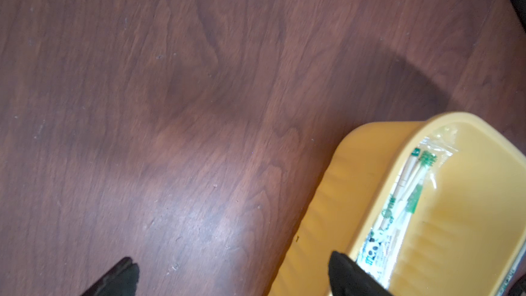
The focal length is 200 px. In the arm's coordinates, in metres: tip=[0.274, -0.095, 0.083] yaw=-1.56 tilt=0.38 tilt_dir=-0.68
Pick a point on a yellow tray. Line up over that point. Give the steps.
Yellow tray: at (468, 228)
Spot straight below the gripper: (215, 195)
Error right in the image ~ 0.226 m
Error up in the image ~ -0.037 m
Image right, in the arm's axes = (cos(yaw), sin(yaw)) = (cos(-1.56), sin(-1.56)) = (0.011, -1.000)
Image up, in the arm's axes = (-sin(yaw), cos(yaw)) = (1.000, 0.011)
Move = error right * image right + error up * image up = 0.226 * (0.011, -1.000) + (-0.037) * (1.000, 0.011) = (-0.035, -0.226) m
Target = tip + move = (0.274, -0.095) + (-0.035, -0.226) = (0.239, -0.321) m
Length of the move = sqrt((-0.035)**2 + (-0.226)**2) = 0.229 m
Lined up to begin with (within 0.02 m)? 0.229 >= 0.02, so no
